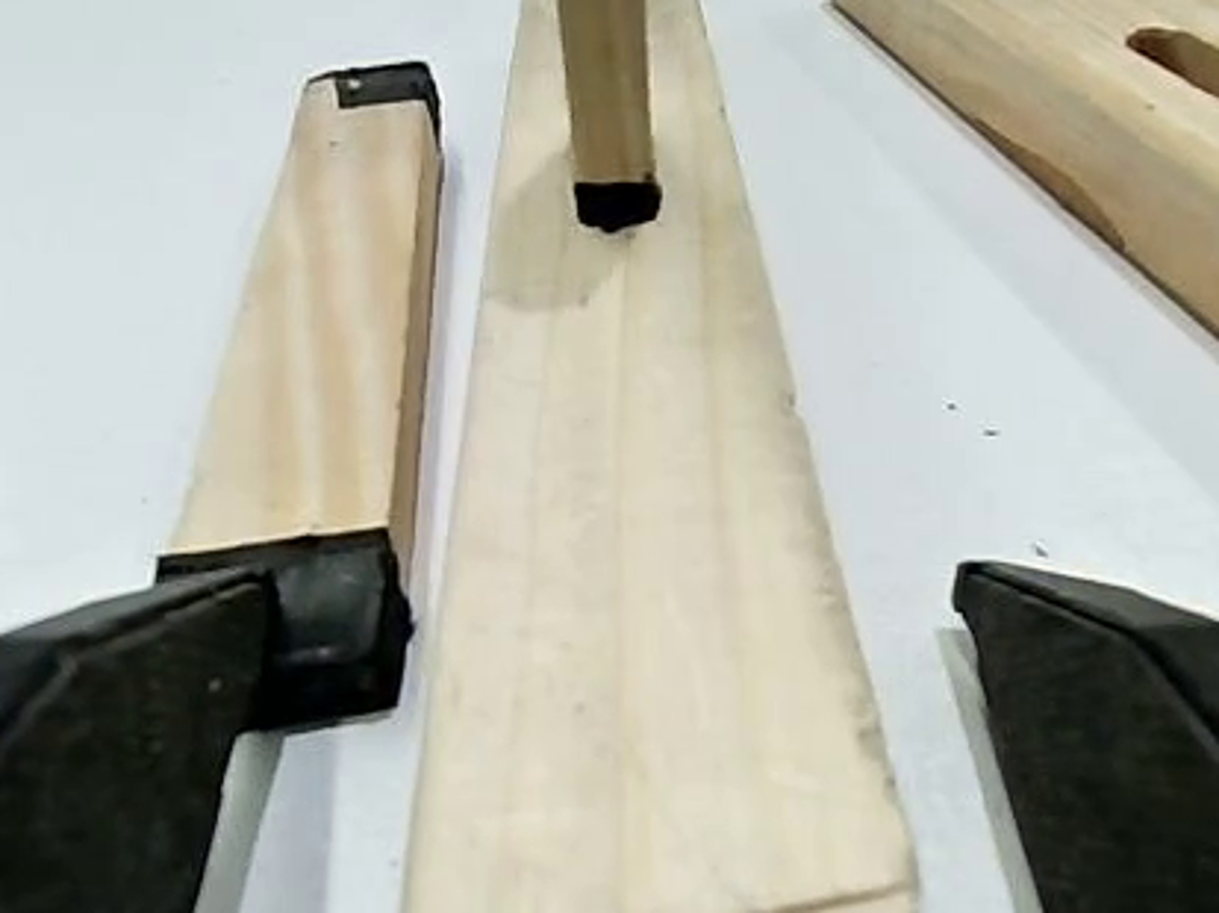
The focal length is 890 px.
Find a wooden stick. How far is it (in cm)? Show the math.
Position in the image: (613, 95)
Edge pixels: (562, 30), (647, 24)
Size in the image = sqrt((647 - 562)^2 + (30 - 24)^2) = 85 px
Actual size ≈ 1.2 cm
Depth = focal length * actual size / size in the image = 890 * 1.2 / 85 = 12.6 cm
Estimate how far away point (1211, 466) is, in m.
0.121
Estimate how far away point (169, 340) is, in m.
0.153
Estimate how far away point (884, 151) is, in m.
0.184
